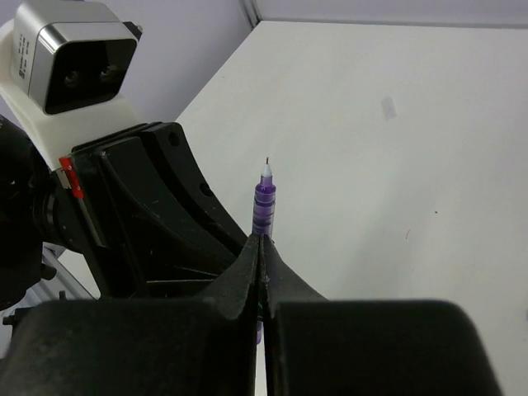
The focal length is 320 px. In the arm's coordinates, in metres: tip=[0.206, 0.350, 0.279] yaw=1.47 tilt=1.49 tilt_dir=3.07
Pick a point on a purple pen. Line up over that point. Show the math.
Purple pen: pixel (265, 190)
Where the gripper would land: (344, 349)
Error right in the image ~ 0.010 m (measured in the arm's xy plane; from this camera angle, the point appears left of the landing spot)
Error up in the image ~ 0.016 m
Image right, in the arm's axes = (cos(yaw), sin(yaw)) = (cos(1.47), sin(1.47)) = (0.101, 0.995)
Image up, in the arm's axes = (-sin(yaw), cos(yaw)) = (-0.995, 0.101)
Move = error right * image right + error up * image up = 0.010 * (0.101, 0.995) + 0.016 * (-0.995, 0.101) = (-0.015, 0.012) m
New position = tip + move = (0.206, 0.350) + (-0.015, 0.012) = (0.191, 0.362) m
Length of the move = sqrt((-0.015)**2 + 0.012**2) = 0.019 m
Lined up before the move (within 0.02 m)? 0.019 < 0.02, so yes
